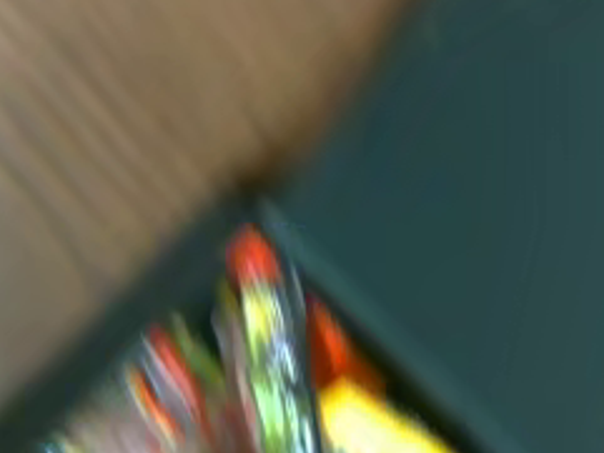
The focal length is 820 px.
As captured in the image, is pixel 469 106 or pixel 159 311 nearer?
pixel 159 311

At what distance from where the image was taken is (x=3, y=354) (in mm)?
350

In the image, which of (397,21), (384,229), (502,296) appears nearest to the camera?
(384,229)

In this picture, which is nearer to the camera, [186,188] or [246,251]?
[246,251]

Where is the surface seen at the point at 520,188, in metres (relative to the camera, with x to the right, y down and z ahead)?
(0.097, -0.017, 0.361)

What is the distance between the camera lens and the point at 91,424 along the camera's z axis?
0.324 m

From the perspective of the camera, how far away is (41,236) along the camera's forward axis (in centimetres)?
34.6

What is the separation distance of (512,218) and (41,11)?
217 millimetres

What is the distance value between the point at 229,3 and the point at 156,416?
175mm

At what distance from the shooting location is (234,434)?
33.4 cm

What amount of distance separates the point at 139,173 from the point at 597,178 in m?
0.219

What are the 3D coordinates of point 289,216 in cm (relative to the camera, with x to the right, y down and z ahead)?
(-0.4, -0.4, 28.9)

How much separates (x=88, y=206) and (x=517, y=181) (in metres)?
0.187

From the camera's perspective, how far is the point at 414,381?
318 mm

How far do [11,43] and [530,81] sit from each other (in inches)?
9.05

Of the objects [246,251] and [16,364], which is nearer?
[246,251]

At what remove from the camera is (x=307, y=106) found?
14.48 inches

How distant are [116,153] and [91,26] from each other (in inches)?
2.13

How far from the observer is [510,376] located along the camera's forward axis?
34.1 cm

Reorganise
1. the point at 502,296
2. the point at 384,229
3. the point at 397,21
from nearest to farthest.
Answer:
1. the point at 384,229
2. the point at 502,296
3. the point at 397,21

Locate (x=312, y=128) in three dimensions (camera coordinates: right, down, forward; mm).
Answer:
(5, -45, 370)

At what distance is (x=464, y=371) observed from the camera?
1.073ft

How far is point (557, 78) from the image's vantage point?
1.275 feet
